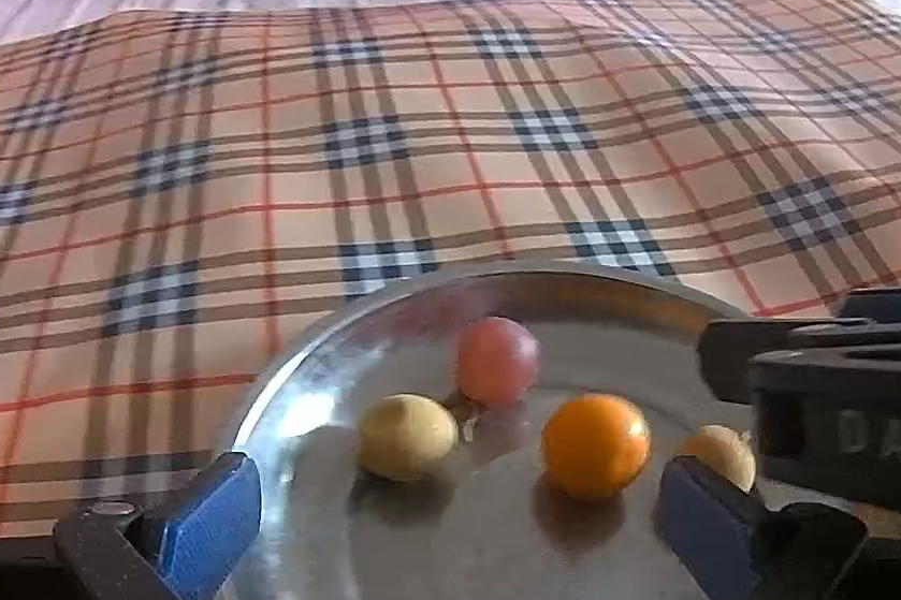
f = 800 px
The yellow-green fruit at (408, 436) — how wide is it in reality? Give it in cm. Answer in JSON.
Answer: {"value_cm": 3.0}
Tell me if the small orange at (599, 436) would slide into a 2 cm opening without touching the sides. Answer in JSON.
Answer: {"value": false}
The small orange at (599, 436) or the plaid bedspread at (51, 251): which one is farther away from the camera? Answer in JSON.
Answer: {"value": "plaid bedspread"}
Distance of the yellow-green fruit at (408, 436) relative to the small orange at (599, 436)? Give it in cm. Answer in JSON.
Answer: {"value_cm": 5.9}
